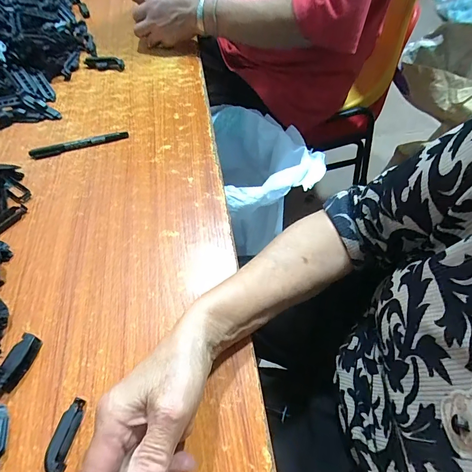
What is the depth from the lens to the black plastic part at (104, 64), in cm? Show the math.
Edge pixels: (83, 62), (124, 64)
Physical size across the view: about 7.3 cm
Apparent size = sqrt((124 - 83)^2 + (64 - 62)^2) = 41 px
Focal length: about 340 px
Distance from the camera = focal length * physical size / apparent size = 340 * 7.3 / 41 = 60.5 cm
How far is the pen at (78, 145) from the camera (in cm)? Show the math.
Edge pixels: (29, 156), (128, 134)
Physical size across the view: about 14.8 cm
Apparent size = sqrt((128 - 29)^2 + (156 - 134)^2) = 101 px
Distance from the camera = focal length * physical size / apparent size = 340 * 14.8 / 101 = 49.8 cm
